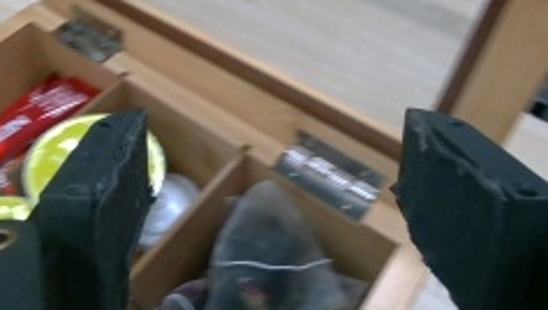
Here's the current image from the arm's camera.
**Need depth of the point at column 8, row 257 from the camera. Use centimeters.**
6.2 centimetres

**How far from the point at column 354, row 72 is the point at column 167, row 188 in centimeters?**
9.8 centimetres

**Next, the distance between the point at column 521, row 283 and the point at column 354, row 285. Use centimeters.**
11.8 centimetres

